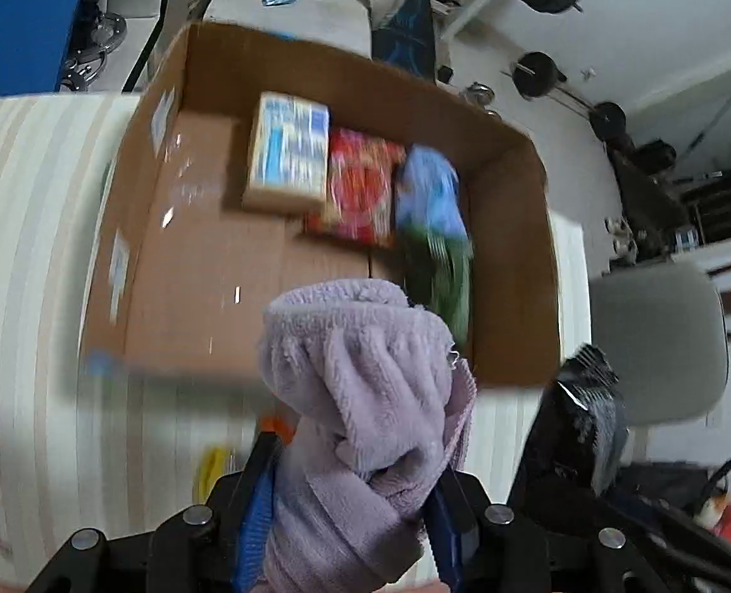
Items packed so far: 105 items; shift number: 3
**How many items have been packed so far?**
105 items

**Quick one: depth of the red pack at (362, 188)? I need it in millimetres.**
Approx. 353 mm.

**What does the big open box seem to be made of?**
Brown cardboard

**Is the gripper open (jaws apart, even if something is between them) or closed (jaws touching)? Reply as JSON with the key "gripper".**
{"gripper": "open"}

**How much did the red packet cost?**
Can't tell from the photo.

